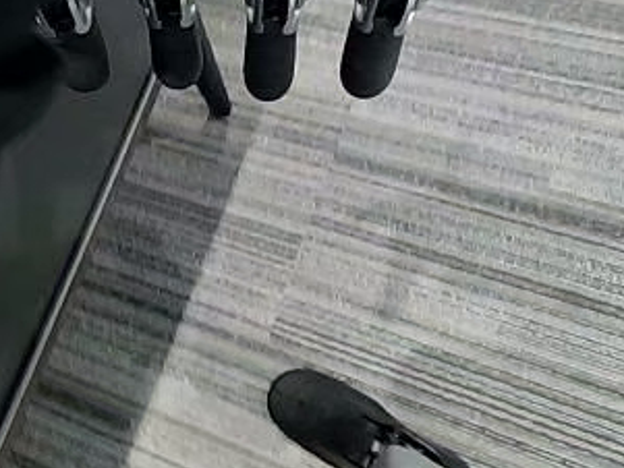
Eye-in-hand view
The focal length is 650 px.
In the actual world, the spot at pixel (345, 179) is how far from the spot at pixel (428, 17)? Approx. 7 in
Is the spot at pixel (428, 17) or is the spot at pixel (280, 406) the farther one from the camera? The spot at pixel (428, 17)
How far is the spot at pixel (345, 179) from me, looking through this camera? Approx. 25 in
